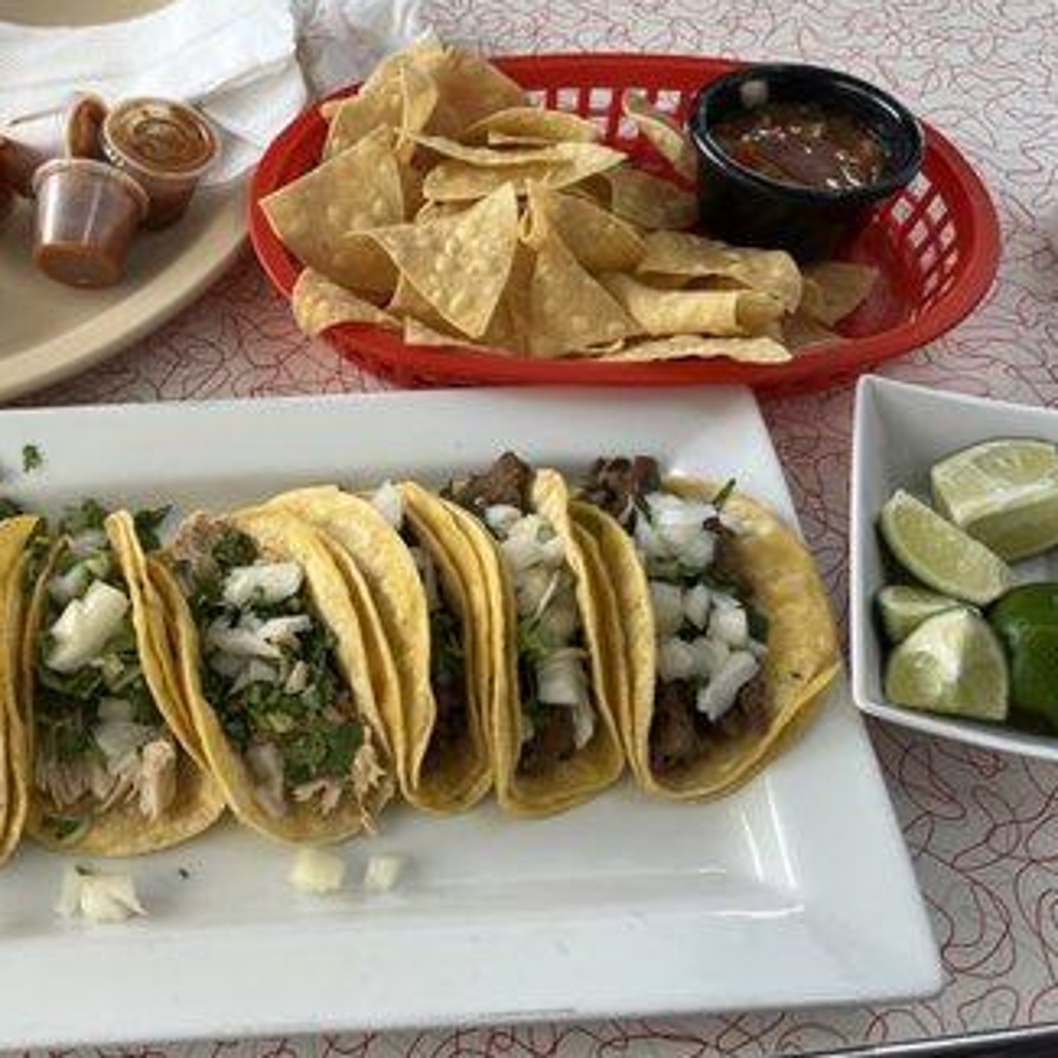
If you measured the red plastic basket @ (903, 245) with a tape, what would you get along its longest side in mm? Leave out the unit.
266

